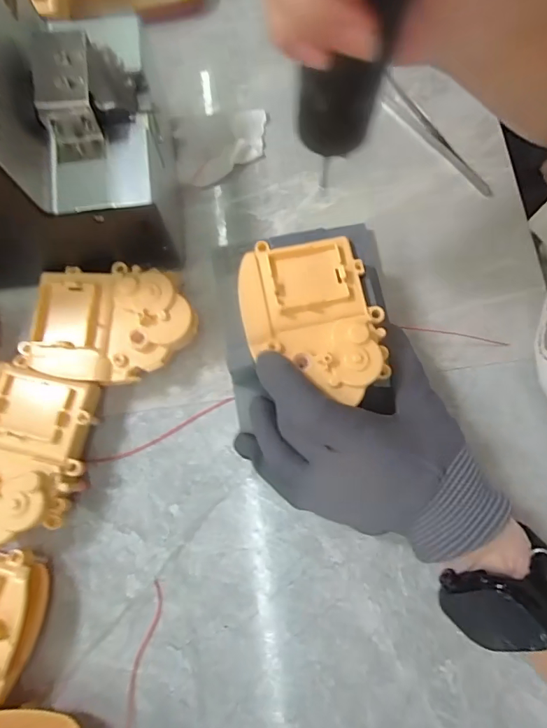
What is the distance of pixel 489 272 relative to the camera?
302mm

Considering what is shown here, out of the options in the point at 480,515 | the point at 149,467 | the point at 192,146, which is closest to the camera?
the point at 480,515

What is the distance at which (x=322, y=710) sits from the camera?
250 mm

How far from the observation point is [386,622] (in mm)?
256

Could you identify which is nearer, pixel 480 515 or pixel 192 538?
pixel 480 515

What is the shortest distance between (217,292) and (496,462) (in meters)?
0.215

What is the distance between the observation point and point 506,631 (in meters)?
0.216

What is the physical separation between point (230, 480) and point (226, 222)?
17.9 cm

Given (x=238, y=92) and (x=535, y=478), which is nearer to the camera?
(x=535, y=478)

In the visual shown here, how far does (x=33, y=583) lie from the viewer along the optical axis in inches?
9.65

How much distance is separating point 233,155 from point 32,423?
8.95 inches

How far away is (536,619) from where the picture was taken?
0.670 feet

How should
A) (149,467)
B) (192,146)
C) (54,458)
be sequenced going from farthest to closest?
1. (192,146)
2. (149,467)
3. (54,458)

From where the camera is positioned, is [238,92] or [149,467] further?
[238,92]

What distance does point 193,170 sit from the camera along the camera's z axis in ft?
1.035

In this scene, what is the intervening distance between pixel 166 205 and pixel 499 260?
0.783ft

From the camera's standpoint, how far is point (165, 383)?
0.947 feet

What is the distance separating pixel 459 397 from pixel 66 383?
0.813 feet

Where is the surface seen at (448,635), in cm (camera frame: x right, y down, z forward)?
(10.2, 15.9, 25.3)

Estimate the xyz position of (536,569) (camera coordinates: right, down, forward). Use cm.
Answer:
(12.6, 9.8, 20.8)

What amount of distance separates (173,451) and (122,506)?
0.046 metres

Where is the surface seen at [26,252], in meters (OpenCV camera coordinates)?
(-0.151, -0.068, 0.265)

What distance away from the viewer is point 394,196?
31.4 centimetres
